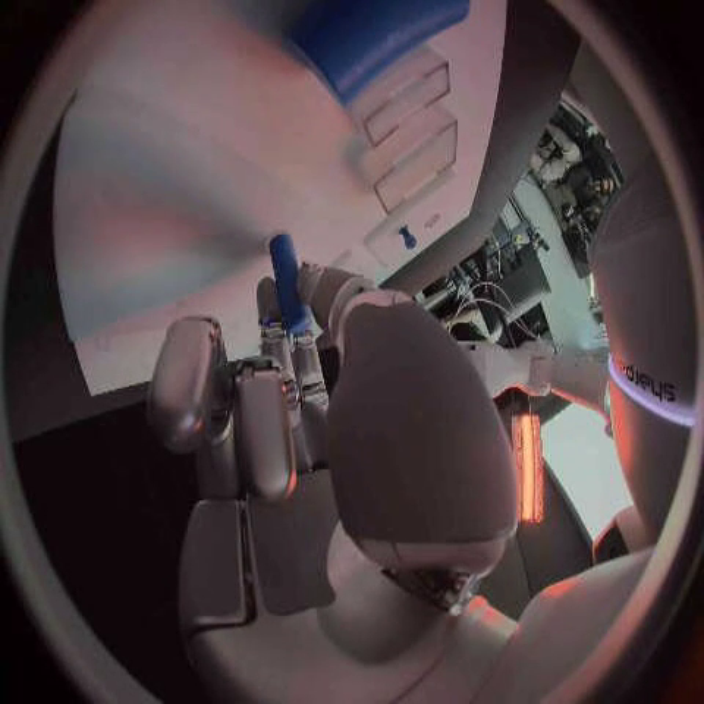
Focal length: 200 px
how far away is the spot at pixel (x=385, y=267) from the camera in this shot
282 millimetres
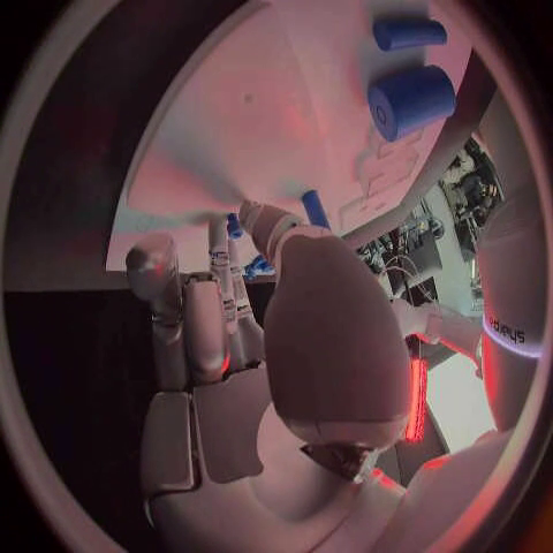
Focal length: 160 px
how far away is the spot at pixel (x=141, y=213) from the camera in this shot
78 millimetres
